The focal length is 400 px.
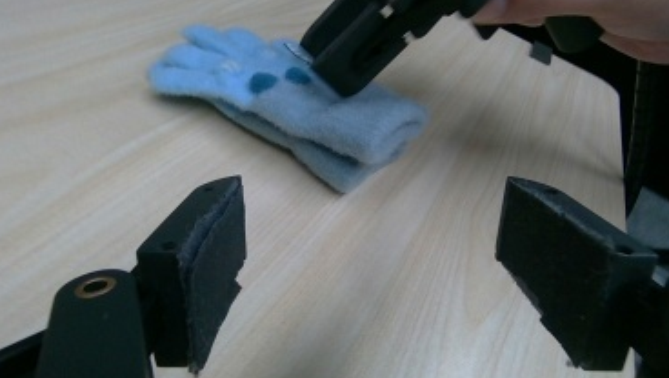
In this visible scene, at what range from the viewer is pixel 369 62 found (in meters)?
0.17

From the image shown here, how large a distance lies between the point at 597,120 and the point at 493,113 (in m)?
0.11

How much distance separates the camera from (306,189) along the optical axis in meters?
0.18

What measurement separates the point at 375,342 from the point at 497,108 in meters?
0.21

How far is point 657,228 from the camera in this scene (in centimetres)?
137.4

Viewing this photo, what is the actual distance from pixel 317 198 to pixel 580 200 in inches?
6.55

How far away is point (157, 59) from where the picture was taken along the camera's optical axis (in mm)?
215

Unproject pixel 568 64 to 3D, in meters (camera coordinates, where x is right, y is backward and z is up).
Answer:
(0.236, -0.390, 0.126)

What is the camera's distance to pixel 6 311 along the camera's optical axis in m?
0.12

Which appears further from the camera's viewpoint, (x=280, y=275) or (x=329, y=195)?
(x=329, y=195)

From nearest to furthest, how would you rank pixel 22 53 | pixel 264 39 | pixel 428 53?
pixel 22 53 < pixel 264 39 < pixel 428 53

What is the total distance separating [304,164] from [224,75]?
5.8 centimetres

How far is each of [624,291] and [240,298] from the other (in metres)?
0.11

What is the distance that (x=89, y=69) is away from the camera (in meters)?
0.20

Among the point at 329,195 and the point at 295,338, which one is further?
the point at 329,195

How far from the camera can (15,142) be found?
15.5 cm

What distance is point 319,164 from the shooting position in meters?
0.18

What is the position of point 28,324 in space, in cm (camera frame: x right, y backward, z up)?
(-8.9, -11.6, -3.9)

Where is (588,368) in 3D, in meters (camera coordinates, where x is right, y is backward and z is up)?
(0.047, -0.073, -0.033)

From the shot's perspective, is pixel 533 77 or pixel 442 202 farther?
pixel 533 77

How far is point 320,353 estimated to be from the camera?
13.4cm

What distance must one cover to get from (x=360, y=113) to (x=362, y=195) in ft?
0.13

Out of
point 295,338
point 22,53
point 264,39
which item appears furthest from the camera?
point 264,39
